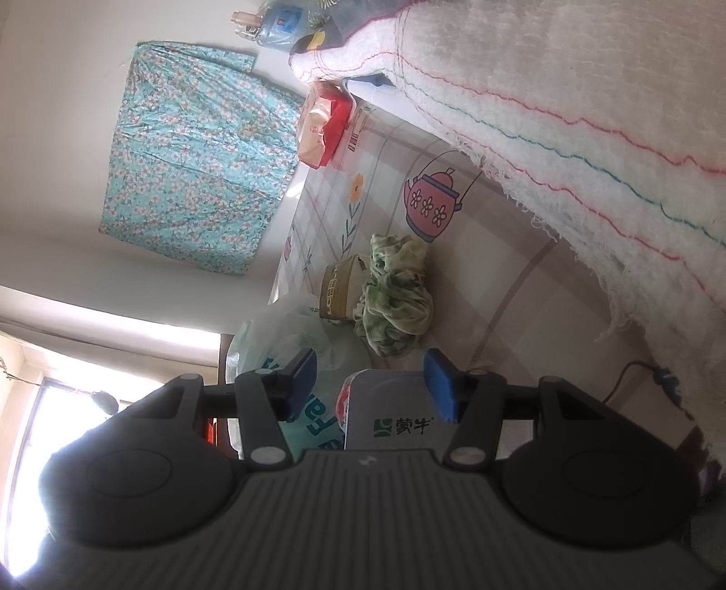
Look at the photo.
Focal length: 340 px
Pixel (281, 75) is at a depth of 164.5 cm.
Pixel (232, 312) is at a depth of 214.3 cm.
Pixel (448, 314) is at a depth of 19.6 cm.
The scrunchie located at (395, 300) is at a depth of 21.1 cm.
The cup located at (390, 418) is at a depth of 13.8 cm.
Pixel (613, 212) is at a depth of 7.9 cm.
